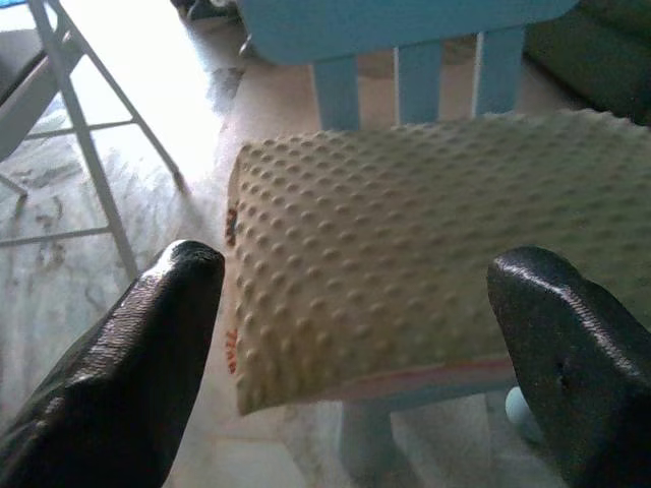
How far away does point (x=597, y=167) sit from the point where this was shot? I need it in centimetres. Maybe 35.0 cm.
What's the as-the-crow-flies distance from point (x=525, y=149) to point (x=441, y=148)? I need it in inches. It's about 2.9 in.
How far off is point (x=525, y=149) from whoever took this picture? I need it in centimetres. Roughly 37.1 cm from the viewpoint.
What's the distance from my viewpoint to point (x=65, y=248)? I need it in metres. 0.905 m.
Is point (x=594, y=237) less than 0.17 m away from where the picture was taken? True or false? false
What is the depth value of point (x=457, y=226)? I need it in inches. Maybe 12.7 in.
